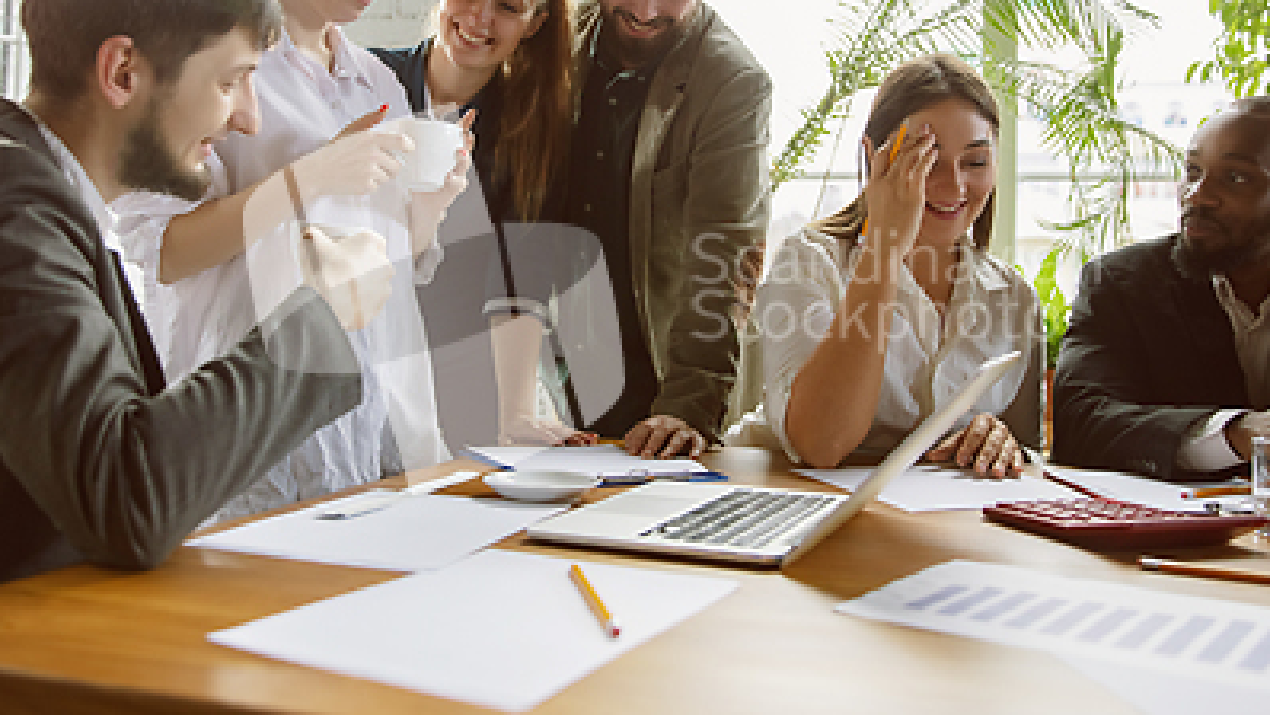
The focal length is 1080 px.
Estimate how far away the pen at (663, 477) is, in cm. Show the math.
Edges: (600, 480), (724, 474)
Physical size parallel to the image plane: about 14.3 cm
Apparent size = sqrt((724 - 600)^2 + (480 - 474)^2) = 124 px
Distance = focal length * physical size / apparent size = 1080 * 14.3 / 124 = 124.5 cm
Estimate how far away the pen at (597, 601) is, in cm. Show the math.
Edges: (570, 565), (618, 638)
Physical size parallel to the image plane: about 5.7 cm
Apparent size = sqrt((618 - 570)^2 + (638 - 565)^2) = 87 px
Distance = focal length * physical size / apparent size = 1080 * 5.7 / 87 = 70.8 cm
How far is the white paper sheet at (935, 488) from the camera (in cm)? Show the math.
Edges: (793, 470), (1079, 495)
Physical size parallel to the image plane: about 33.0 cm
Apparent size = sqrt((1079 - 793)^2 + (495 - 470)^2) = 287 px
Distance = focal length * physical size / apparent size = 1080 * 33.0 / 287 = 124.2 cm
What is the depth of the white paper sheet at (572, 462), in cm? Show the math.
Edges: (480, 460), (698, 462)
Physical size parallel to the image plane: about 27.7 cm
Apparent size = sqrt((698 - 480)^2 + (462 - 460)^2) = 218 px
Distance = focal length * physical size / apparent size = 1080 * 27.7 / 218 = 137.2 cm
